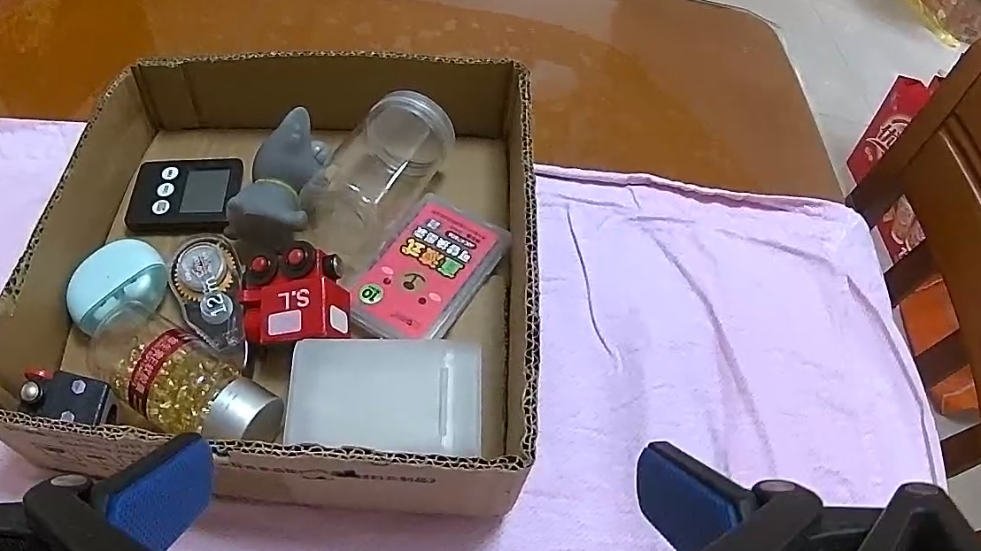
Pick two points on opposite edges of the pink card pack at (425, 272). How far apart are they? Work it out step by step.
Real span ≈ 5.3 cm
Edge pixels: (389, 245), (468, 305)
Span in the image = √((468 - 389)² + (305 - 245)²) = 99 px
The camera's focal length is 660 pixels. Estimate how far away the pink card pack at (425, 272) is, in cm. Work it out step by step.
Depth = focal length × real span / span in the image = 660 × 5.3 / 99 = 35.3 cm
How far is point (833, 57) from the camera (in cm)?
184.4
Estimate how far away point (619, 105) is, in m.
0.470
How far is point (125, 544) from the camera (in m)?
0.071
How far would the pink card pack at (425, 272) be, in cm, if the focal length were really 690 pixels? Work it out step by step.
Depth = focal length × real span / span in the image = 690 × 5.3 / 99 = 36.9 cm
